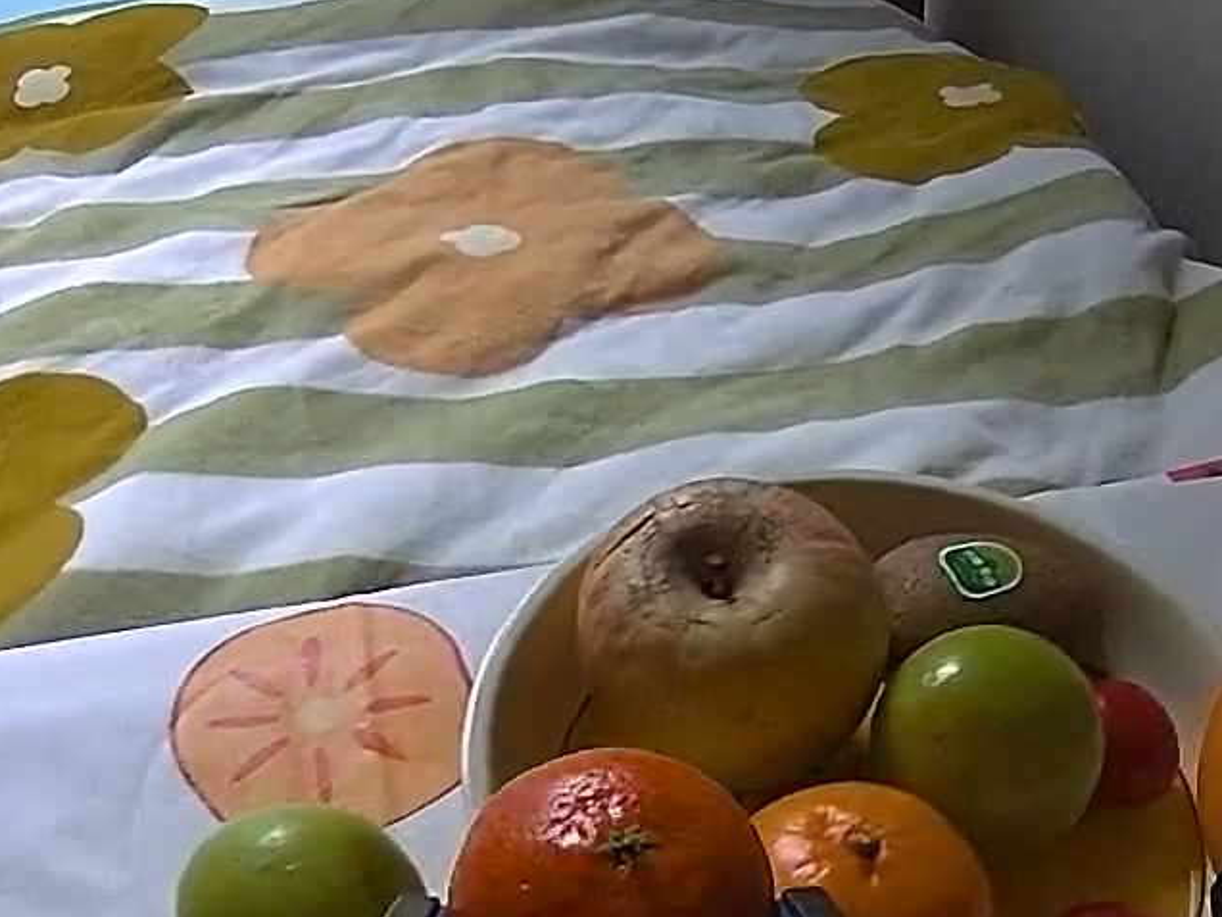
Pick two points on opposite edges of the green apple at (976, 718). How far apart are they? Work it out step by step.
Real span: about 5.3 cm
Edge pixels: (898, 667), (1092, 794)
Span in the image = sqrt((1092 - 898)^2 + (794 - 667)^2) = 232 px
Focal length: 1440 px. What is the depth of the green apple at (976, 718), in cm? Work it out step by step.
Depth = focal length * real span / span in the image = 1440 * 5.3 / 232 = 32.9 cm
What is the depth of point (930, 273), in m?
0.87
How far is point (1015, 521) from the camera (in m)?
0.39
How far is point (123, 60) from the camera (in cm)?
108.3
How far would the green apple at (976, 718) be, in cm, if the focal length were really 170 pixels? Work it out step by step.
Depth = focal length * real span / span in the image = 170 * 5.3 / 232 = 3.9 cm
